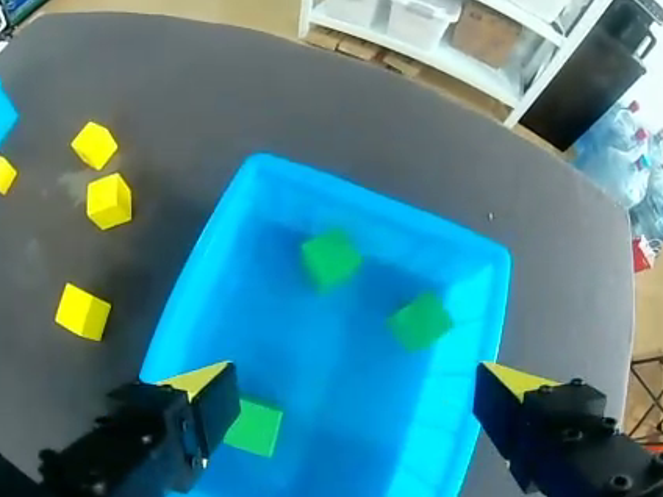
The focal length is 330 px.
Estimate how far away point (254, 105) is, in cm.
27.9
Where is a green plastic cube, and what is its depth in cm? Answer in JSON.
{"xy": [332, 258], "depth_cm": 20.5}
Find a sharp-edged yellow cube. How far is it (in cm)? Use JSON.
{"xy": [96, 146], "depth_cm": 20.7}
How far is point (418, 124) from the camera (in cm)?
30.8
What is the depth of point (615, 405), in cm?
24.7
